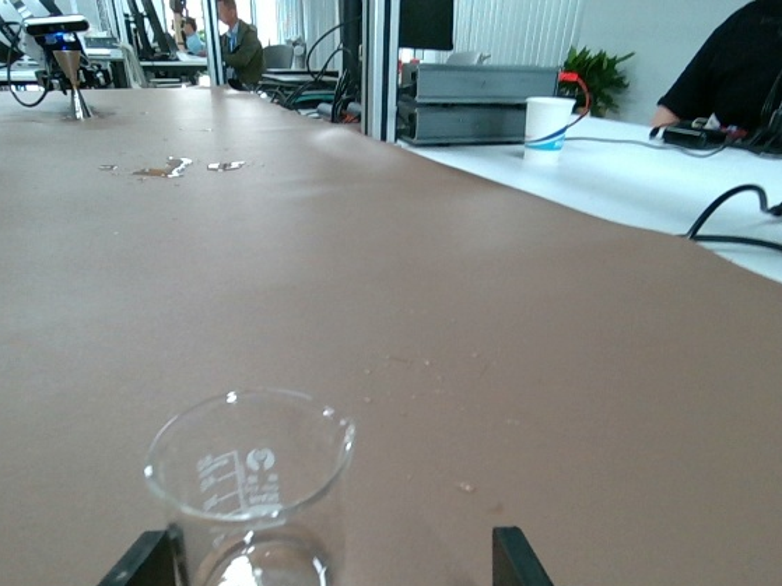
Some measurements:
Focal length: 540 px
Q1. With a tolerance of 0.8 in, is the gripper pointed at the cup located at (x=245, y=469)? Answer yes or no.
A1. No

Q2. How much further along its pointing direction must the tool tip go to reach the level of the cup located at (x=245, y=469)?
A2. About 0.8 in

